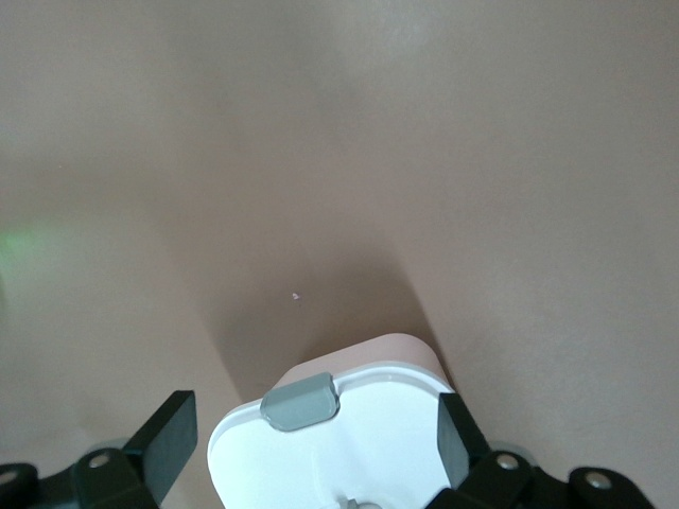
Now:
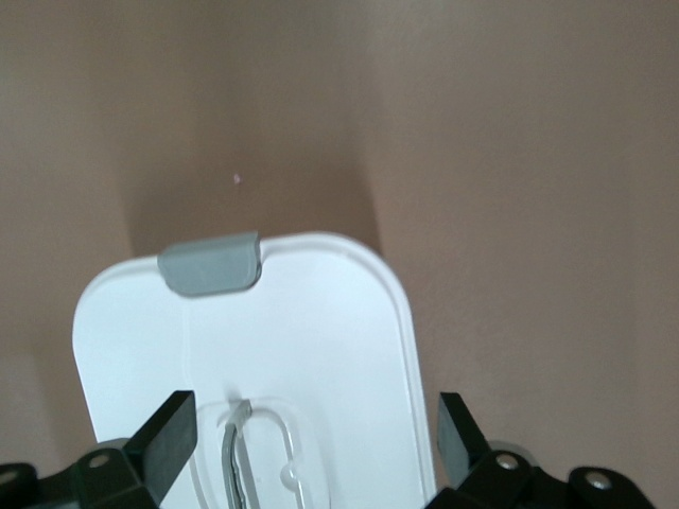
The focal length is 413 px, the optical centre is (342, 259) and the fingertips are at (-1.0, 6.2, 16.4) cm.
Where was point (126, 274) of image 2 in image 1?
[238, 420]
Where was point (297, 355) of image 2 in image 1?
[383, 459]
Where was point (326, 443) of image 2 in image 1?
out of view
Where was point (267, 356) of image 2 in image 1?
[360, 464]
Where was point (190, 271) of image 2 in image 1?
[288, 414]
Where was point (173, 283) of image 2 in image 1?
[277, 425]
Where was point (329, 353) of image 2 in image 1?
[406, 453]
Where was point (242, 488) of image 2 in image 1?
out of view
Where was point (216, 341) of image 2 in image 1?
[319, 459]
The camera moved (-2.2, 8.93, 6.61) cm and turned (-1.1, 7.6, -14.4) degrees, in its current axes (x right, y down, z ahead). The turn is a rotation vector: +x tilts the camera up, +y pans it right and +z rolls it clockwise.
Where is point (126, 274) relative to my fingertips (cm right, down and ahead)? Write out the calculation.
Same point in image 1: (238, 420)
Lens distortion: small
With the camera's turn undone = (238, 420) rotated by (1.1, -7.6, 14.4) degrees = (141, 380)
Shift in y = 380 - 274 = 106 px
Pixels from centre = 380 - 259 = 121 px
Depth = (focal length · move down - pixels from centre · move ahead) / shift = (413 · 8.93 - 121 · 6.61) / 106 = (3688.09 - 799.81) / 106 = 2888.28 / 106 = 27.2 cm
Right of the camera = (x - centre x) · depth / focal length = (126 - 342) · 27.2 / 413 = -14.2 cm
Down from the camera = (y - centre y) · depth / focal length = (274 - 259) · 27.2 / 413 = 1.0 cm
From the fingertips = (right, down, depth) - fingertips = (-14.2, 1.0, 27.2) - (-1.0, 6.2, 16.4) = (-13.2, -5.2, 10.8) cm
Between the fingers? no
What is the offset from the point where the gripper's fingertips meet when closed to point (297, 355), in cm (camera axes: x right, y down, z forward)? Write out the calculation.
Same point in image 1: (383, 459)
Lens distortion: small
With the camera's turn undone = (383, 459) rotated by (1.1, -7.6, 14.4) degrees = (279, 447)
Shift in y = 447 - 355 = 92 px
Pixels from centre = 447 - 259 = 188 px
Depth = (focal length · move down - pixels from centre · move ahead) / shift = (413 · 8.93 - 188 · 6.61) / 92 = (3688.09 - 1242.68) / 92 = 2445.41 / 92 = 26.6 cm
Right of the camera = (x - centre x) · depth / focal length = (297 - 342) · 26.6 / 413 = -2.9 cm
Down from the camera = (y - centre y) · depth / focal length = (355 - 259) · 26.6 / 413 = 6.2 cm
From the fingertips = (right, down, depth) - fingertips = (-2.9, 6.2, 26.6) - (-1.0, 6.2, 16.4) = (-1.9, 0.0, 10.2) cm
Between the fingers? no
